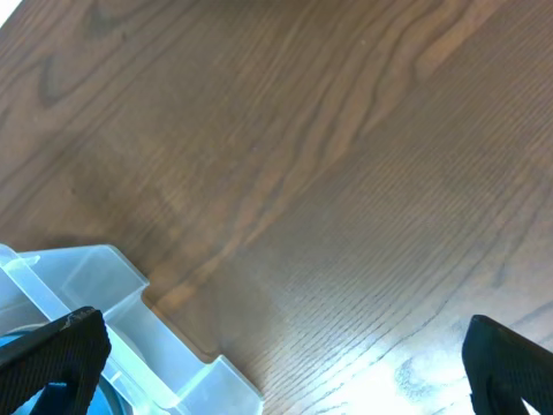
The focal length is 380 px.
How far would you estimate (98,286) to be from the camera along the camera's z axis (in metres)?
0.347

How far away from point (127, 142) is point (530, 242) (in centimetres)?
39.3

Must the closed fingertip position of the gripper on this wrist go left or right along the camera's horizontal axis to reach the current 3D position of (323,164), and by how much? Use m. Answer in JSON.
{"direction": "right", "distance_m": 0.043}

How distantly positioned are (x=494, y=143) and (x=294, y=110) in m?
0.179

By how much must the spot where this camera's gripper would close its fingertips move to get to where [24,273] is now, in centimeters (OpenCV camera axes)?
(-17.9, 1.2, 16.9)

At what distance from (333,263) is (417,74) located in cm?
18.7

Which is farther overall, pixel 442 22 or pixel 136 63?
pixel 136 63

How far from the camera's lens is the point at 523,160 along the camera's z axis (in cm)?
31.7

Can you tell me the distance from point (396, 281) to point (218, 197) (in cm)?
18.8

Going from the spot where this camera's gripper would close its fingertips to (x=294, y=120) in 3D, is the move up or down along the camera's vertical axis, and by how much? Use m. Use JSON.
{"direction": "up", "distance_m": 0.116}

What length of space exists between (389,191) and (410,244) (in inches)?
2.04

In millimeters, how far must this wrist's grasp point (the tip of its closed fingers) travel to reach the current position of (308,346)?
289

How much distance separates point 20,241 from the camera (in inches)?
16.49

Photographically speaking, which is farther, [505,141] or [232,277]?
[232,277]

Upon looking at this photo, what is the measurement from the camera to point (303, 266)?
0.360m

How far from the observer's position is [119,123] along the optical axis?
1.265 ft

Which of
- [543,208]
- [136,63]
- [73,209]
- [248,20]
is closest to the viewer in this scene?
[543,208]

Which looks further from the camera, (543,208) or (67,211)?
(67,211)

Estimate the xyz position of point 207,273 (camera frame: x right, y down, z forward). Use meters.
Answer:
(-0.069, 0.067, 0.379)

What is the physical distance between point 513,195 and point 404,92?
13.0cm

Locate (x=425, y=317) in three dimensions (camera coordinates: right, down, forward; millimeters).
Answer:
(137, 101, 341)

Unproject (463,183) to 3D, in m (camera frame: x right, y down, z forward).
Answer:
(0.166, -0.021, 0.327)

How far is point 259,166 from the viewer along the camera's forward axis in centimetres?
36.1

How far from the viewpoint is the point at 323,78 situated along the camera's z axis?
0.344 metres

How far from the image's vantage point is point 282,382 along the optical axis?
14.63 inches

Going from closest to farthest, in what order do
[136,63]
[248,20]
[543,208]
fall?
[543,208] < [248,20] < [136,63]

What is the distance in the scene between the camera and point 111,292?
0.355 metres
